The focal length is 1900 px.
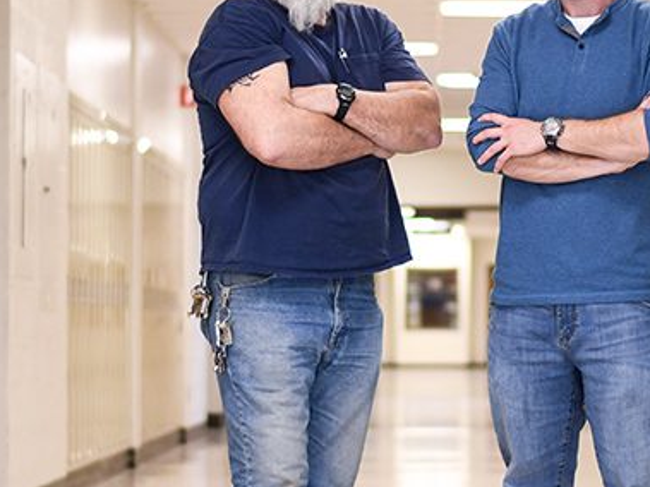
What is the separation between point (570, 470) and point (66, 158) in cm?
654

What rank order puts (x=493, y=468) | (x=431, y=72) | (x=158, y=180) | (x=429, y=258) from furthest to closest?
(x=429, y=258) > (x=431, y=72) > (x=158, y=180) > (x=493, y=468)

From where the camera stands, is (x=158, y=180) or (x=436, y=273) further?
(x=436, y=273)

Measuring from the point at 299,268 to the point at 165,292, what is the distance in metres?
10.9

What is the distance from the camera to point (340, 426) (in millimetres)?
4025

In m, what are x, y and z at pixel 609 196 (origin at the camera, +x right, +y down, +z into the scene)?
(0.58, -0.10, 3.86)

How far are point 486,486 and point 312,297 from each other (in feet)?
21.6

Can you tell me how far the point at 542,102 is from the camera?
13.0ft

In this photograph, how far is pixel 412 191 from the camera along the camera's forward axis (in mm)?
26677

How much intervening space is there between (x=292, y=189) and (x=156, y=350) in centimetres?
1037

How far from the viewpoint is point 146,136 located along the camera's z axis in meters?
13.5

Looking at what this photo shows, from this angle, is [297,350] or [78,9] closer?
[297,350]

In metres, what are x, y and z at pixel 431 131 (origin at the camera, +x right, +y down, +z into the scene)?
(0.22, -0.23, 3.96)

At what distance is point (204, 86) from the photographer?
3.94 m

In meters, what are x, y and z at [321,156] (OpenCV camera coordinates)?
(-0.01, -0.17, 3.86)

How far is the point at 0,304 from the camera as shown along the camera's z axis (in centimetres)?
877

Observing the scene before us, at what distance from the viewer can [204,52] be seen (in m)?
3.96

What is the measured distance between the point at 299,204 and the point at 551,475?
0.77m

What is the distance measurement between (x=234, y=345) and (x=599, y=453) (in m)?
0.79

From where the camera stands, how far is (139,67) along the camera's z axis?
515 inches

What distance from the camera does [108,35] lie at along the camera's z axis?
39.1ft

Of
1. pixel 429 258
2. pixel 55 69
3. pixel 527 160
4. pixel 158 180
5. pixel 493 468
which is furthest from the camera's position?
pixel 429 258

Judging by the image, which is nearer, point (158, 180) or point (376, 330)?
point (376, 330)
